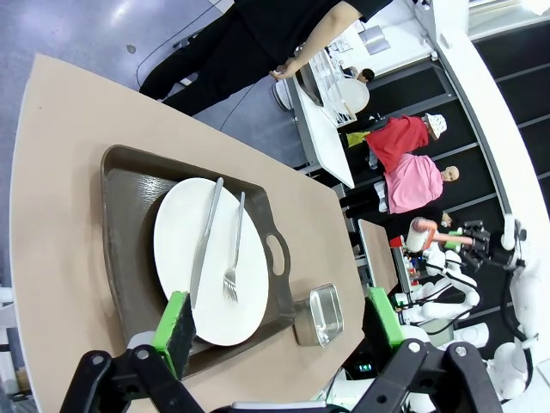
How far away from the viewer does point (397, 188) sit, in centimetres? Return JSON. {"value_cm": 249.3}
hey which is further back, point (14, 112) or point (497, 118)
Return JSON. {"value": "point (497, 118)"}
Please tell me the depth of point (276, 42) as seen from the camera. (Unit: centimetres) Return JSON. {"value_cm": 104.2}
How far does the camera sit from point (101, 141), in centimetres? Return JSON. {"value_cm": 35.2}
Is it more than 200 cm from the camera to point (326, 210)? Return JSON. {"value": false}
